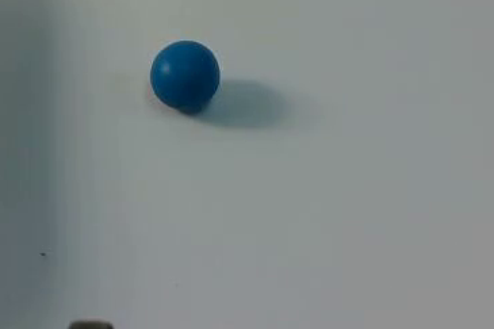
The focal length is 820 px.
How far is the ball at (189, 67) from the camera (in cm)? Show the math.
Physical size ≈ 4.3 cm
Edges: (169, 107), (201, 44)
Size in pixels = √((201 - 169)² + (107 - 44)²) = 71 px
Distance = focal length · physical size / size in pixels = 820 · 4.3 / 71 = 49.7 cm
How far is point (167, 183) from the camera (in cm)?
49.2
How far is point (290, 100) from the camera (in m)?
0.539
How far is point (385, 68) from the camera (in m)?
0.560
